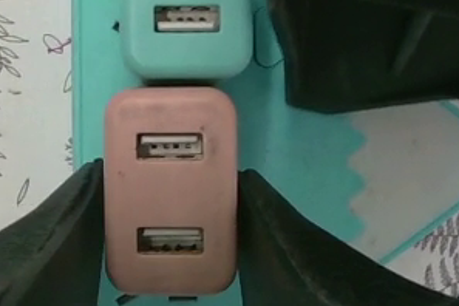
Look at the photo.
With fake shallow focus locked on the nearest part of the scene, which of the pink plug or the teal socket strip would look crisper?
the pink plug

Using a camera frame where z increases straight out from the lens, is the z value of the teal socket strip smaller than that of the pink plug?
no

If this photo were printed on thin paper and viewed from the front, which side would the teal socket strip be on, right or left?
left

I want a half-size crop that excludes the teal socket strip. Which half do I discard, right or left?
left

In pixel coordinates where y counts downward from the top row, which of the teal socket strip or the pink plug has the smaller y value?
the teal socket strip

